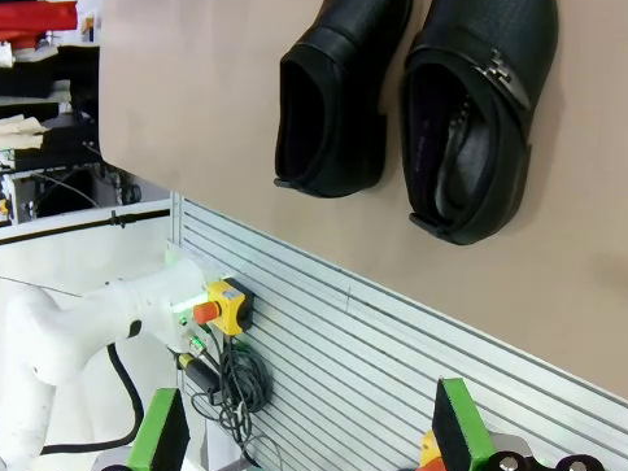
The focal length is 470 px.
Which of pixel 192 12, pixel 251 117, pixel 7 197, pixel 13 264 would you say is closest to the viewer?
pixel 251 117

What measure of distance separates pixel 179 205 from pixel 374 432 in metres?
0.621

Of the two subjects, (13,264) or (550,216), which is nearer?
(550,216)

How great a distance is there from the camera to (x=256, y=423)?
939 mm

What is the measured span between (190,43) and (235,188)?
22.8 cm

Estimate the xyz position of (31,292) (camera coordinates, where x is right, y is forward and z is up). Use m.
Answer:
(-0.528, 0.767, -0.102)

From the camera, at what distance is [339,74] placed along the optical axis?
0.348 metres

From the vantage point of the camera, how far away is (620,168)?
28.4 cm

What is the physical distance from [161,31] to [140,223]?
0.686m

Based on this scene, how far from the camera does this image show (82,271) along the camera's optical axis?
1119 mm

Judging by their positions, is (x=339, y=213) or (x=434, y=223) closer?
(x=434, y=223)

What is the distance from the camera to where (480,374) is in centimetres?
54.4

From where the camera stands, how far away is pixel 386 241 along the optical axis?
0.450 metres

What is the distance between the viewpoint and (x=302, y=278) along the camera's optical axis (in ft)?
2.459

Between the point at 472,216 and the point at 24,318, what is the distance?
0.761m

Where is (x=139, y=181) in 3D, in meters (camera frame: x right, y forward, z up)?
(-1.143, 2.937, 0.366)

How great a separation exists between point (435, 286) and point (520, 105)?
193 mm

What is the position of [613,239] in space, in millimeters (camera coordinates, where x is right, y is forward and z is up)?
(219, 296, 0)

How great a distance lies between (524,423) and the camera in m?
0.506

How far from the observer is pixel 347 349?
2.320 feet

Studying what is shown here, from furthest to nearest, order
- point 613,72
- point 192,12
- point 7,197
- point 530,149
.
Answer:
point 7,197 > point 192,12 > point 530,149 > point 613,72

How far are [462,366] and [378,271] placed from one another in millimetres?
206
